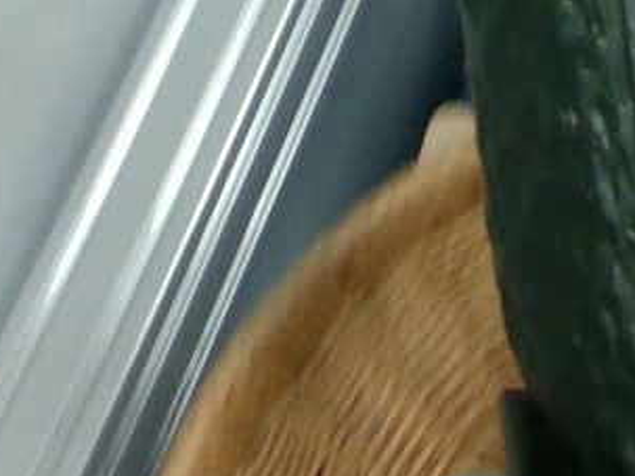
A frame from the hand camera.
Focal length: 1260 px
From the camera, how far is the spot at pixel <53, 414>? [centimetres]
It's about 49.3 centimetres away.
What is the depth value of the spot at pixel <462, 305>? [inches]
Its depth is about 13.6 inches.
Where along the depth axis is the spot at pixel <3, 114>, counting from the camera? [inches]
The depth is 19.3 inches.
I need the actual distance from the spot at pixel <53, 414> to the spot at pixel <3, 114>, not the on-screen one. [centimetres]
I get 11.4 centimetres.
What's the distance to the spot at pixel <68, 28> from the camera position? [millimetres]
About 508 millimetres from the camera.
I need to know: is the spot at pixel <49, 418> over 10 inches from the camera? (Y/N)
Y.
